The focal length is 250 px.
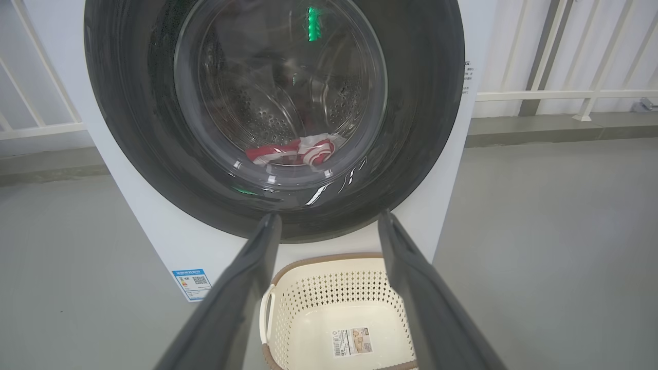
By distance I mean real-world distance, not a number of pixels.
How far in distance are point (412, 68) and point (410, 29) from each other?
43mm

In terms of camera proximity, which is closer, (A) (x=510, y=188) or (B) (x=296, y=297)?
(B) (x=296, y=297)

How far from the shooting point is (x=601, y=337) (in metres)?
0.489

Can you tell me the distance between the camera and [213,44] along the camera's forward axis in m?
0.350

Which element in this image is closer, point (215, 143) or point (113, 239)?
point (215, 143)

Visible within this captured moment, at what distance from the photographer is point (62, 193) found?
41.76 inches

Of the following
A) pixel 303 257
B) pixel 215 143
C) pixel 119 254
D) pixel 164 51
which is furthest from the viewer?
pixel 119 254

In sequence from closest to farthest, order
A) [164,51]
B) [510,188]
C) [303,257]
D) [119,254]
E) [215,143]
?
[164,51] < [215,143] < [303,257] < [119,254] < [510,188]

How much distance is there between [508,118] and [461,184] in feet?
2.652

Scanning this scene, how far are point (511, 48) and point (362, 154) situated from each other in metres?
1.326

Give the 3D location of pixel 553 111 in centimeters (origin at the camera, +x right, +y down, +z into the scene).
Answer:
(134.7, -52.8, 144.6)

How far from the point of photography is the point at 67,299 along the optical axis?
2.080 feet

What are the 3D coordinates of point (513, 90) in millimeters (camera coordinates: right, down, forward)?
(991, -583, 1309)

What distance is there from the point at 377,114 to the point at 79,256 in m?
0.992

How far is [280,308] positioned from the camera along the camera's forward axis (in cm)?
49.6

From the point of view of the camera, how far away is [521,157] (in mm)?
1178

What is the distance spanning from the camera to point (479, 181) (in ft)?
3.365

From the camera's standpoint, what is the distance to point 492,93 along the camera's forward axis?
1310 mm

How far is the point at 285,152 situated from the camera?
48.9cm

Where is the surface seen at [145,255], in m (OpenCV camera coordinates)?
(-0.562, 0.174, 0.748)

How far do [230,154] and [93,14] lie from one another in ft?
0.773

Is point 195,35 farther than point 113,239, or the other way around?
point 113,239

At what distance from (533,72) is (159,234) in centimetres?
174.8
